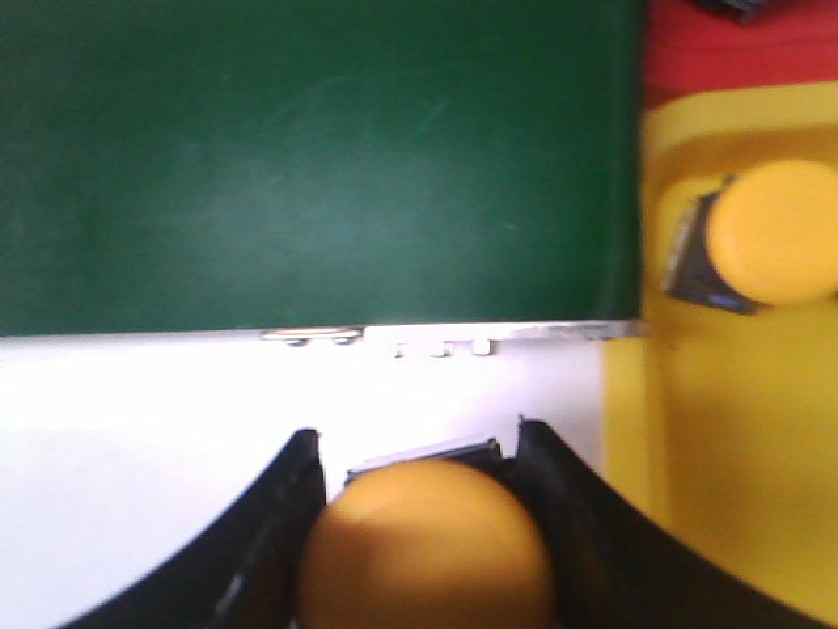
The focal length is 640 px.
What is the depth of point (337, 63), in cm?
19.6
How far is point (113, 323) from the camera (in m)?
0.21
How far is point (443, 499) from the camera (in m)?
0.09
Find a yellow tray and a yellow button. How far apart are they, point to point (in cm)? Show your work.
Yellow tray: at (723, 400), depth ≈ 23.7 cm
Yellow button: at (773, 226), depth ≈ 16.5 cm
Offset across the image ≈ 5.9 cm
Depth offset = 23.7 − 16.5 = 7.2 cm
Distance = √(offset across the image² + depth offset²) = √(5.9² + 7.2²) = 9.3 cm
